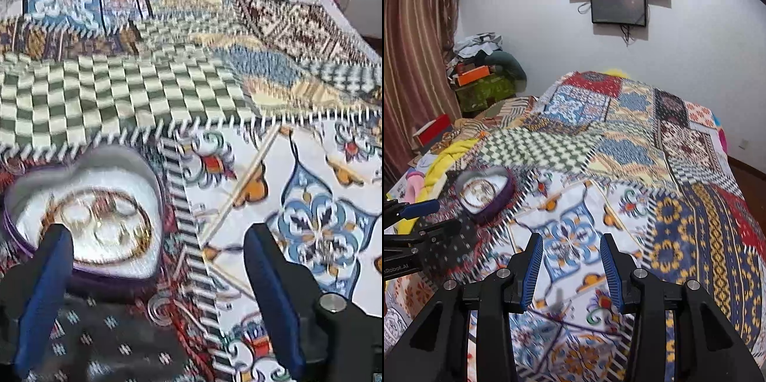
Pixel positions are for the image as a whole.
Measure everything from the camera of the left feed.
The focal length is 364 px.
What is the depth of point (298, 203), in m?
0.261
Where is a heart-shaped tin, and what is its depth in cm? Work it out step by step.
Position in the image: (88, 183)
Endpoints: (4, 201), (162, 215)
Size in the image = √((162 − 4)² + (215 − 201)²) = 159 px
Real size ≈ 9.6 cm
Distance from the camera = focal length × real size ÷ size in the image = 364 × 9.6 ÷ 159 = 22.0 cm
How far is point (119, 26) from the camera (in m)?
0.550
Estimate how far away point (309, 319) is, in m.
0.071
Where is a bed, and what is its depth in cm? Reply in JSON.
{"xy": [335, 183], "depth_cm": 27.2}
